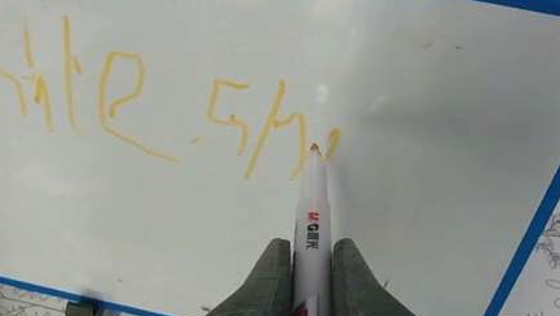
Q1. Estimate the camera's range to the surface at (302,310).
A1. about 11.2 centimetres

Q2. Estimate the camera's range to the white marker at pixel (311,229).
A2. about 14.1 centimetres

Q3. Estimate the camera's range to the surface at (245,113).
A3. about 21.9 centimetres

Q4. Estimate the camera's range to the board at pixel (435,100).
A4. about 19.7 centimetres

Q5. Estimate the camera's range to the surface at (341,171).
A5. about 22.5 centimetres

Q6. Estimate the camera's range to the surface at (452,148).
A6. about 20.7 centimetres

